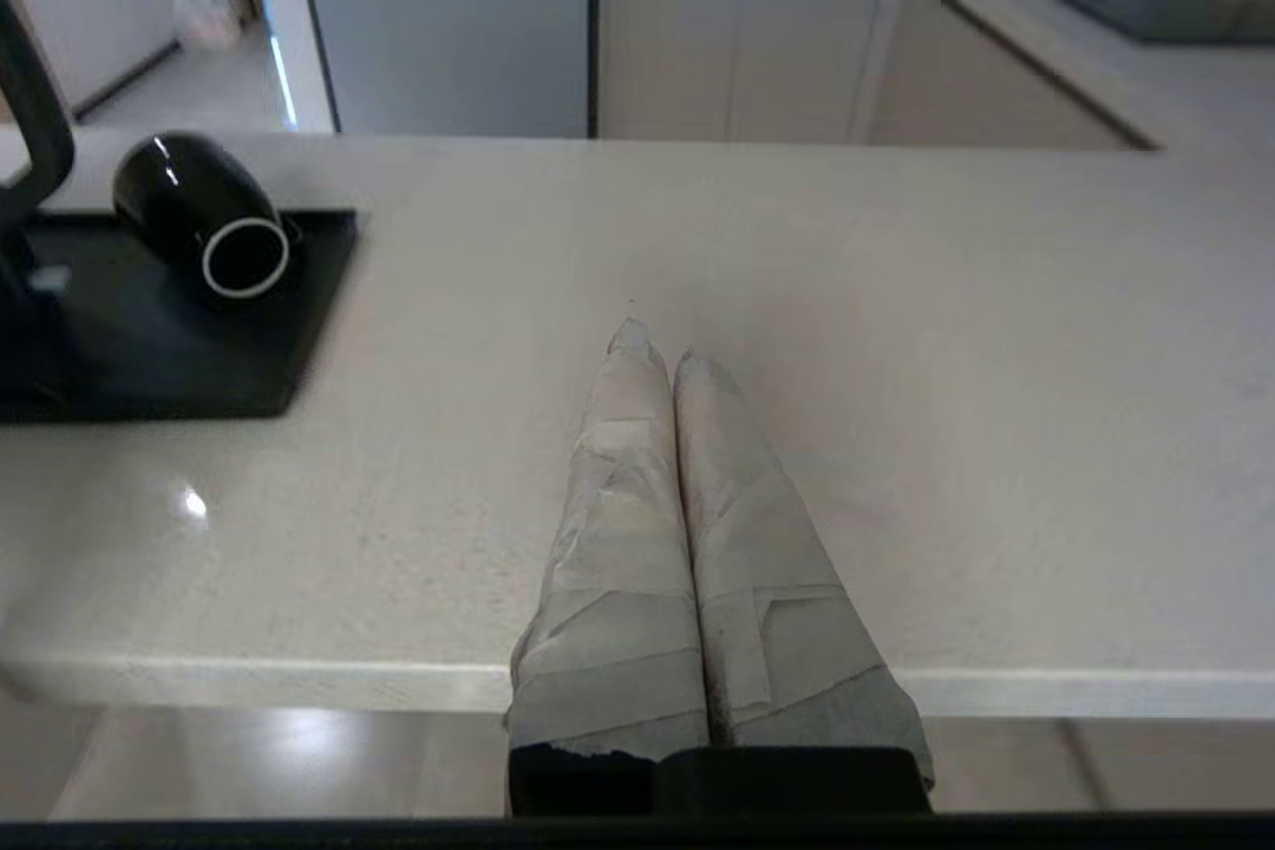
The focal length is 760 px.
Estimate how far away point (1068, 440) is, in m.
0.432
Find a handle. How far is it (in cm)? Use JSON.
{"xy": [15, 198], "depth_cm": 42.3}
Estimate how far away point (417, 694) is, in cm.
31.7
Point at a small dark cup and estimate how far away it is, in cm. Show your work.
Position in the image: (194, 208)
Endpoints: (161, 259), (247, 174)
Apparent size = sqrt((247 - 161)^2 + (259 - 174)^2) = 121 px
Physical size ≈ 7.8 cm
Distance = focal length * physical size / apparent size = 760 * 7.8 / 121 = 49.0 cm
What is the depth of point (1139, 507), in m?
0.401
